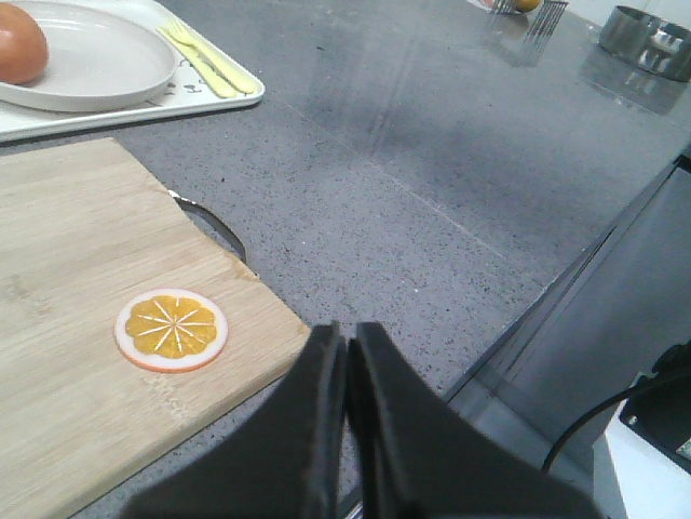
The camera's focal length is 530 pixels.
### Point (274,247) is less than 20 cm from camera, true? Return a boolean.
False

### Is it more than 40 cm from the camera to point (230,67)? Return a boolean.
True

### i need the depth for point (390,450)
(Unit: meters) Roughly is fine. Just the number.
0.07

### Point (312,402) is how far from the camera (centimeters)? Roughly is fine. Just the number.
8

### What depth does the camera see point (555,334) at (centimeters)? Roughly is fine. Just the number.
115

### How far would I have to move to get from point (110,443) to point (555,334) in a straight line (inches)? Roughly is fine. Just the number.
42

